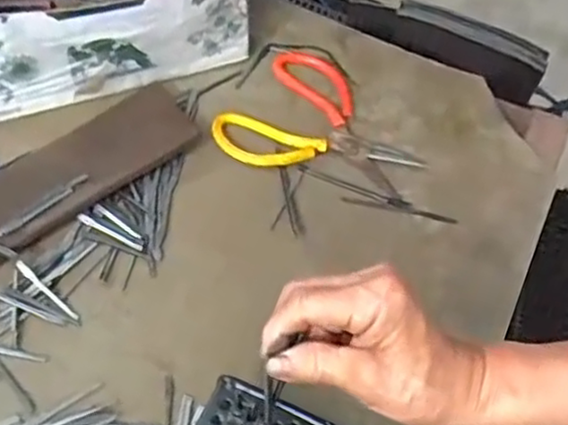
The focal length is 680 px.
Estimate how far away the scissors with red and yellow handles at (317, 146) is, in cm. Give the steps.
Edge pixels: (220, 114), (423, 167)
Real size ≈ 20.2 cm
Size in pixels = √((423 - 220)² + (167 - 114)²) = 210 px
Depth = focal length · real size / size in pixels = 680 · 20.2 / 210 = 65.4 cm
